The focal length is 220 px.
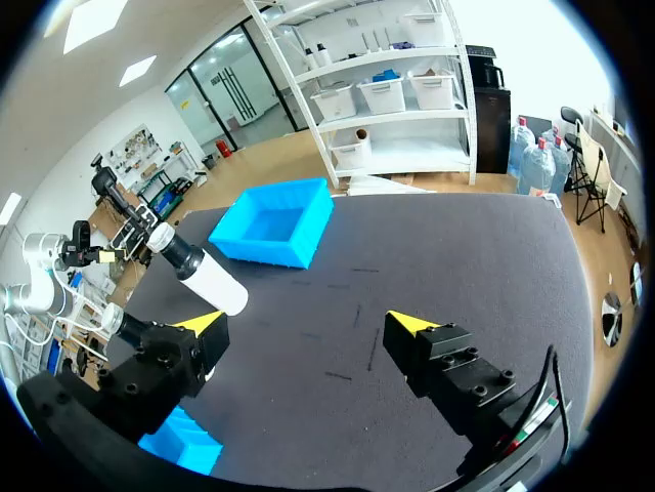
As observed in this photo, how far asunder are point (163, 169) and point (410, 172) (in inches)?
168.92

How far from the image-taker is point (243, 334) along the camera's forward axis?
323mm

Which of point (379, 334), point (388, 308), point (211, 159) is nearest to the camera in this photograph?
point (379, 334)

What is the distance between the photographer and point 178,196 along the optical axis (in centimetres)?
354.4

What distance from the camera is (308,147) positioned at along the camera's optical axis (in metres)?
2.791

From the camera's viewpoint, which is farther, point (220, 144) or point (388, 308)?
point (220, 144)

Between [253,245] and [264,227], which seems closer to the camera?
[253,245]

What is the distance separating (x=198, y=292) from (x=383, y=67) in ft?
5.997

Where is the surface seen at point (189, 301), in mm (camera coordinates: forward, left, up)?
(426, 290, -144)

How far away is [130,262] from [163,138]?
267.2 centimetres

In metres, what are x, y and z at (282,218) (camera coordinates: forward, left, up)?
(0.486, 0.073, 0.047)

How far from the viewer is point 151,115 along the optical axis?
10.013 feet

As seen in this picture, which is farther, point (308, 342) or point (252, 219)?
point (252, 219)

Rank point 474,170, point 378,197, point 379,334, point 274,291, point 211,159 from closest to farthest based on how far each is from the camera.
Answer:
point 379,334 < point 274,291 < point 378,197 < point 474,170 < point 211,159

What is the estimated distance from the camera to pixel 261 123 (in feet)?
11.546

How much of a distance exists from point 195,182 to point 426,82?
434.4 cm

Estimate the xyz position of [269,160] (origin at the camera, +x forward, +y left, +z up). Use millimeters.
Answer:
(2995, 670, 1166)

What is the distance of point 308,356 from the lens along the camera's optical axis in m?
0.266

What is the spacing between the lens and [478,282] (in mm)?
236

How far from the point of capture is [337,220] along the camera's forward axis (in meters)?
0.420

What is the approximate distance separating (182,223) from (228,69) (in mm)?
3619

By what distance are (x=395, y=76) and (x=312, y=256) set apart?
131.8 cm

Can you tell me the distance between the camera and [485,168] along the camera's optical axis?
1.191 meters
